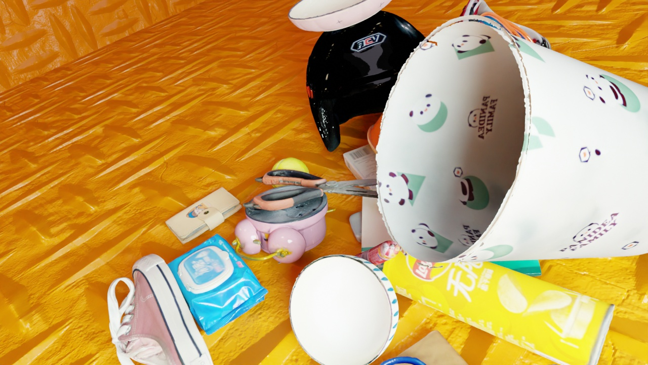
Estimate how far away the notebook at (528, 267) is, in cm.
59.6
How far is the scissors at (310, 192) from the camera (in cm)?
66.5
